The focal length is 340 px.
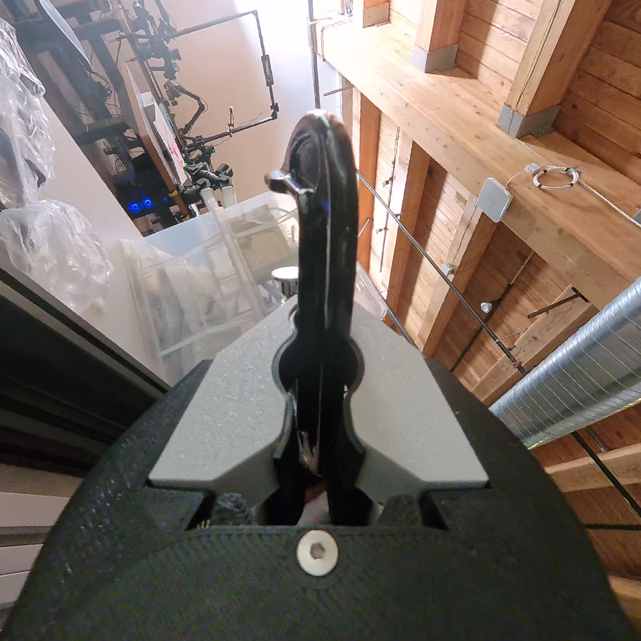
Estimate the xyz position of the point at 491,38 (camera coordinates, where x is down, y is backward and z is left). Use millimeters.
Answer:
(-2280, -2768, -1381)

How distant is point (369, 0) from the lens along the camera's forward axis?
3.586 metres

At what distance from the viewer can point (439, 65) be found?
314.8 cm

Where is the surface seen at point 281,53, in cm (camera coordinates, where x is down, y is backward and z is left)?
(-308.7, -391.6, 45.1)

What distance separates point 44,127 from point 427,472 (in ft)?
1.783

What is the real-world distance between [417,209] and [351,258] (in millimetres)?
4978

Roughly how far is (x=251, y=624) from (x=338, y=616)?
0.011 m

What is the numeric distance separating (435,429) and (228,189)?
1686 millimetres

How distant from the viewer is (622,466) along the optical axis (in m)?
2.793

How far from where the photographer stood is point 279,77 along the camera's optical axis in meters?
4.063

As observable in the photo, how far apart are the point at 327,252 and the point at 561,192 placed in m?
2.802

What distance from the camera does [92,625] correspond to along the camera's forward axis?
0.042 metres

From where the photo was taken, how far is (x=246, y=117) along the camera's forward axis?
3.988 meters

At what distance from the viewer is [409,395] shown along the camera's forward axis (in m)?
0.083

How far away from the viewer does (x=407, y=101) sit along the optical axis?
2979mm

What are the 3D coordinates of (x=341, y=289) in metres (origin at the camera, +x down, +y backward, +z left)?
(-0.009, -0.093, -0.006)

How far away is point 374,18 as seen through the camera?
3.717m
